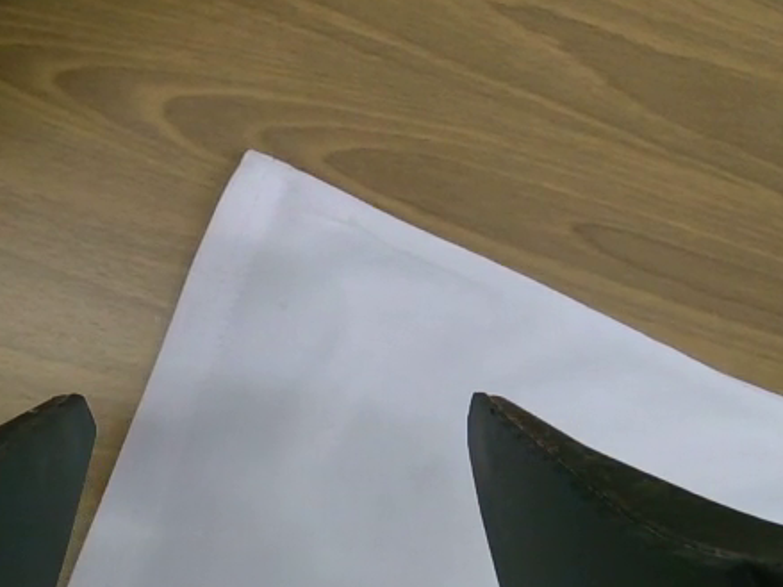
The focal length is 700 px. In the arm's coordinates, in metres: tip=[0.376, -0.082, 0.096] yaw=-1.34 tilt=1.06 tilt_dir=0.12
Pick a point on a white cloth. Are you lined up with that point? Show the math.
White cloth: at (284, 577)
Spot straight below the gripper: (242, 420)
Error right in the picture ≈ 0.015 m
Error up in the picture ≈ -0.050 m
Picture right, in the arm's axes = (cos(yaw), sin(yaw)) = (cos(-1.34), sin(-1.34)) = (0.229, -0.973)
Picture up, in the arm's axes = (-sin(yaw), cos(yaw)) = (0.973, 0.229)
Move = error right · picture right + error up · picture up = 0.015 · (0.229, -0.973) + (-0.050) · (0.973, 0.229) = (-0.045, -0.026) m
Target = tip + move = (0.376, -0.082) + (-0.045, -0.026) = (0.331, -0.108) m
Length of the move = √((-0.045)² + (-0.026)²) = 0.052 m
Lined up (within 0.02 m)? 0.052 ≥ 0.02, so no
